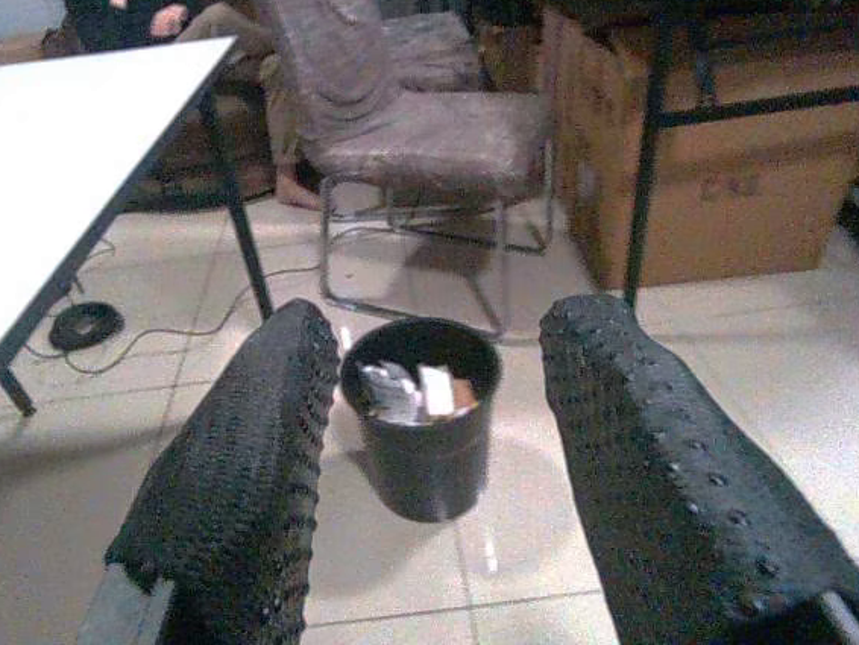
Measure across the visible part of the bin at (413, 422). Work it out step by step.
True span ≈ 31.5 cm
Edge pixels: (400, 515), (428, 318)
Span in pixels = √((428 − 400)² + (515 − 318)²) = 199 px
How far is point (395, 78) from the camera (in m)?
1.432
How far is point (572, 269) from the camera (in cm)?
146.3
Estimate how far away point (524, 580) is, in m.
0.895
